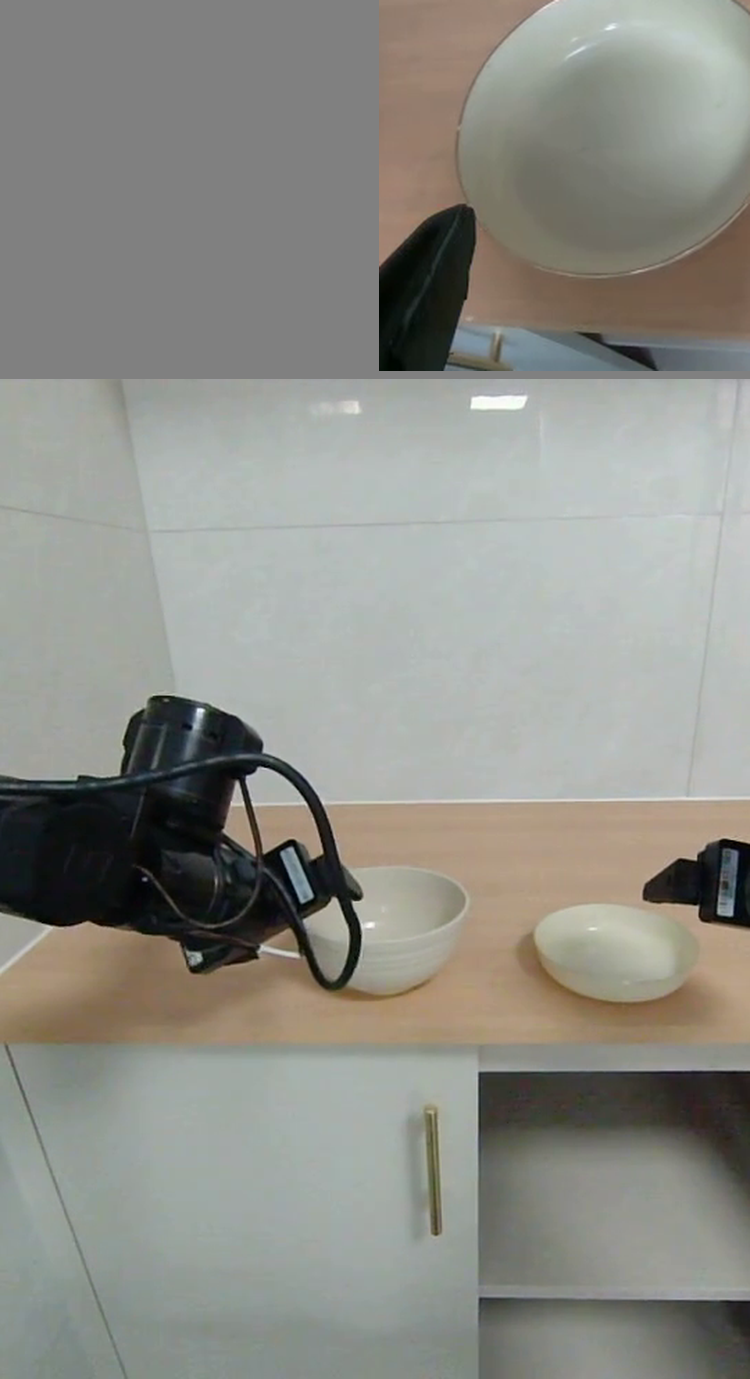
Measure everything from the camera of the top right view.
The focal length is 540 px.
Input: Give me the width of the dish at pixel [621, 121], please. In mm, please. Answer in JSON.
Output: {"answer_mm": 141}
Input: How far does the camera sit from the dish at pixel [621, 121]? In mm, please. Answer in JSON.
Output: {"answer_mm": 253}
